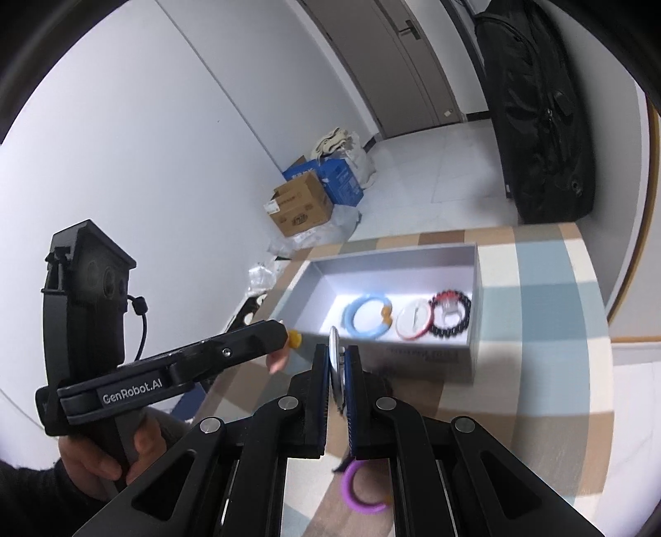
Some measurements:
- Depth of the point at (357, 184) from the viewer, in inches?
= 57.0
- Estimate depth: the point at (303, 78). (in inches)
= 56.8
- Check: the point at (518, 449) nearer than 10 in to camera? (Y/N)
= Y
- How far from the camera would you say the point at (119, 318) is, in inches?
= 5.3
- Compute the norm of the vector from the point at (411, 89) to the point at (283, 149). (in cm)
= 144.0
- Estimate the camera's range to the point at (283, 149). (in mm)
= 1344
